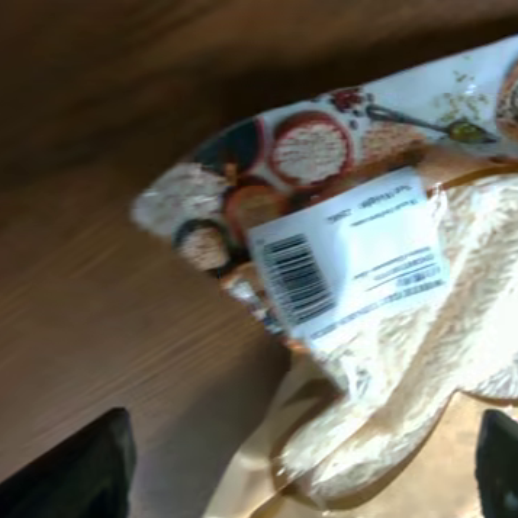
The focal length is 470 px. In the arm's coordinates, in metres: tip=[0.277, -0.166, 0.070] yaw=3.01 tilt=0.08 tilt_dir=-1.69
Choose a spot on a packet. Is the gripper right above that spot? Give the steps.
Packet: at (383, 211)
Going straight down, the gripper lands at: (307, 333)
Gap right in the picture ~ 0.019 m
Gap up in the picture ~ 0.036 m
Picture right, in the arm's axes = (cos(yaw), sin(yaw)) = (cos(3.01), sin(3.01)) = (-0.991, 0.131)
Picture up, in the arm's axes = (-sin(yaw), cos(yaw)) = (-0.131, -0.991)
Move = gap right * picture right + gap up * picture up = 0.019 * (-0.991, 0.131) + 0.036 * (-0.131, -0.991) = (-0.024, -0.033) m
Target = tip + move = (0.277, -0.166) + (-0.024, -0.033) = (0.253, -0.199) m
Distance to move = sqrt((-0.024)**2 + (-0.033)**2) = 0.041 m
Lined up (within 0.02 m)? 0.041 >= 0.02, so no
